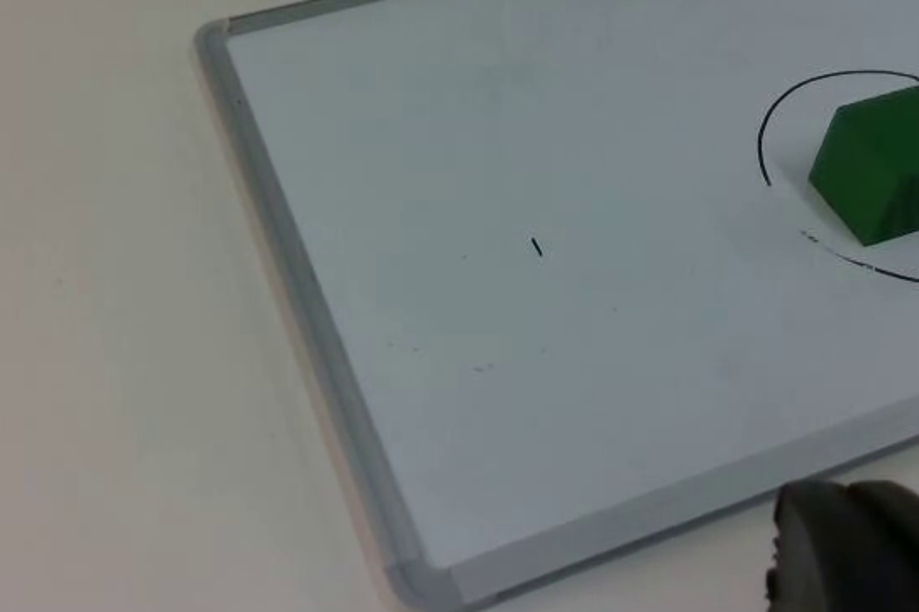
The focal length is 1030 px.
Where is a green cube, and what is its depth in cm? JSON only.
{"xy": [891, 164], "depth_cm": 47.3}
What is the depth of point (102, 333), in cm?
48.0
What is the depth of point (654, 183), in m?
0.534
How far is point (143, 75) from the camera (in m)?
0.604
